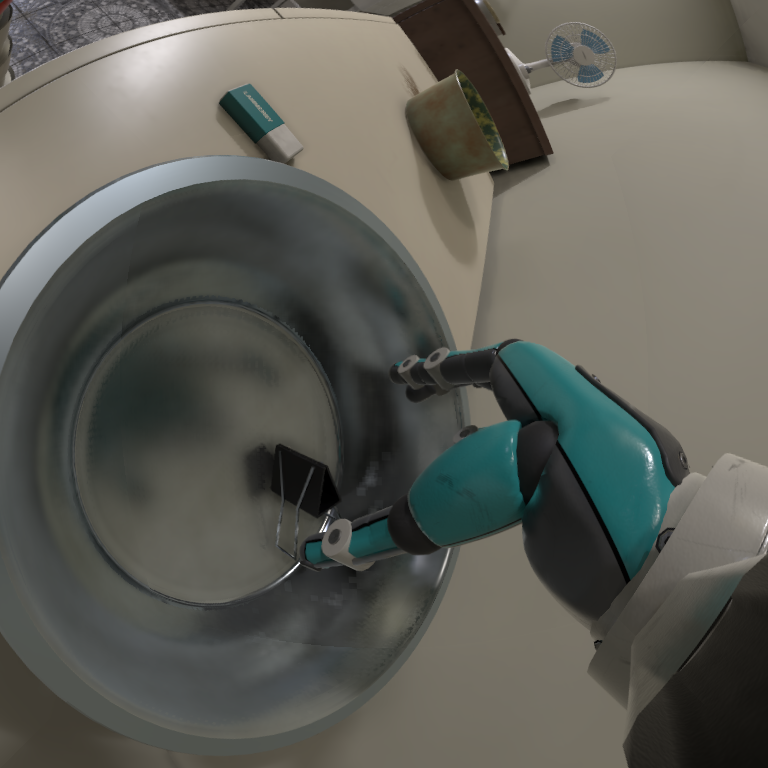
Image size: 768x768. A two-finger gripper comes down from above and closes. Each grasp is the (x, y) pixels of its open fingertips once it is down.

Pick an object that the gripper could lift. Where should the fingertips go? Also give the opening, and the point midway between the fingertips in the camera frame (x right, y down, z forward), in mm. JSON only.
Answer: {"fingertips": [[237, 499], [335, 476]], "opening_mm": 60, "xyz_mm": [-45, 50, 154]}

